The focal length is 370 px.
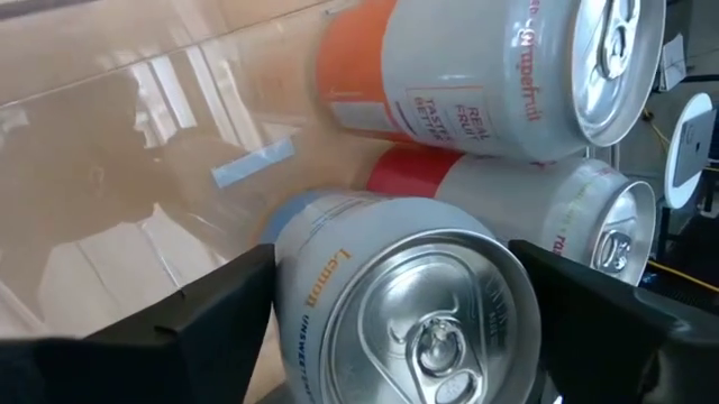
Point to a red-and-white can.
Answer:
(528, 191)

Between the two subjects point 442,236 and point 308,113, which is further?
point 308,113

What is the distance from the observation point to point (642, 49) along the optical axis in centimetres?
12.9

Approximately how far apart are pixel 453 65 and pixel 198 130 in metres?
0.112

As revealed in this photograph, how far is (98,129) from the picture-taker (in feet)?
0.471

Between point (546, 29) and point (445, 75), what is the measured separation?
0.032m

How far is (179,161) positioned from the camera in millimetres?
162

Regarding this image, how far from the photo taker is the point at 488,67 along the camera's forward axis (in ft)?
0.363

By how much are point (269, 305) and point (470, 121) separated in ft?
0.293

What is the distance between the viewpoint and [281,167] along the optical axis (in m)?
0.190

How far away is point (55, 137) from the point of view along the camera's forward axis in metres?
0.137

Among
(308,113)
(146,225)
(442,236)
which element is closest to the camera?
(442,236)

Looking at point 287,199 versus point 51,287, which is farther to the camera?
point 287,199

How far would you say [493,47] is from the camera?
0.353ft

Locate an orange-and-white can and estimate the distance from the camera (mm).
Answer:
(449, 79), 122 mm

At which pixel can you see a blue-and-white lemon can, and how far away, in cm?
(416, 303), 8.1 cm

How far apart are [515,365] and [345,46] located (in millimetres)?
140

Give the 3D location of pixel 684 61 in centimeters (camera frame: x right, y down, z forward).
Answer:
(221.0, -94.9, 243.0)

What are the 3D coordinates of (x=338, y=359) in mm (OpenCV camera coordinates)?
(-3, 34, 79)

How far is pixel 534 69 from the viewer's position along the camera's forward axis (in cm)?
10.5
